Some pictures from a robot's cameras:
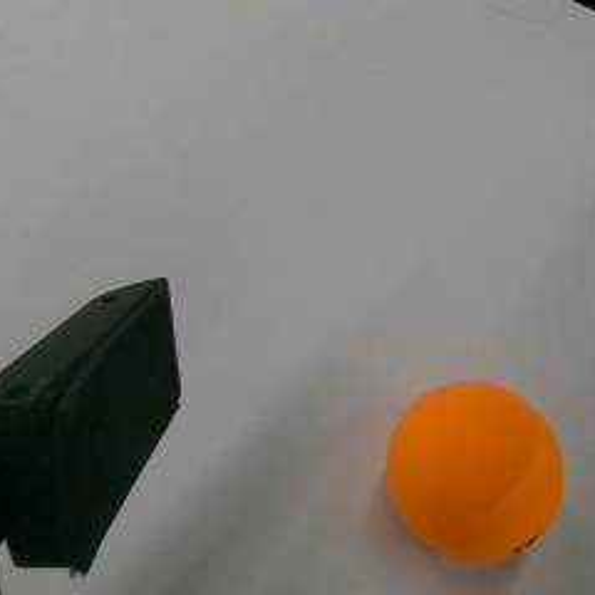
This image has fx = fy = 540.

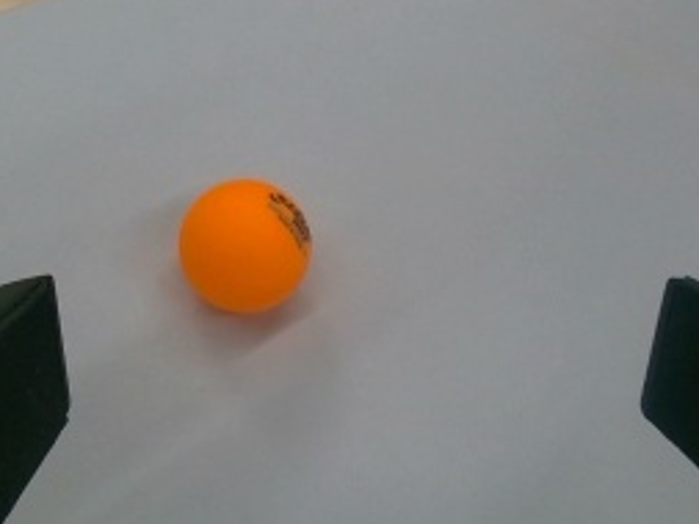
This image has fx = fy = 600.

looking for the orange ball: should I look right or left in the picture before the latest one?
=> right
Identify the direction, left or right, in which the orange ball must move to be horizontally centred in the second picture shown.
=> right
